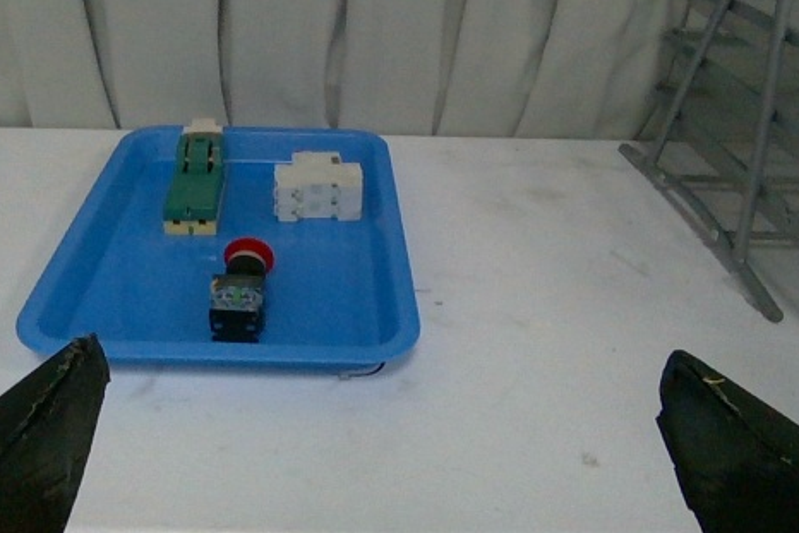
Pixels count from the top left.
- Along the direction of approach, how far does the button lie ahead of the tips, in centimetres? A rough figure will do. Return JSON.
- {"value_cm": 30}
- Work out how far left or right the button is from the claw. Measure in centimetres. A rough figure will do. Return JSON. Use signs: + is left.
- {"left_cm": 5}
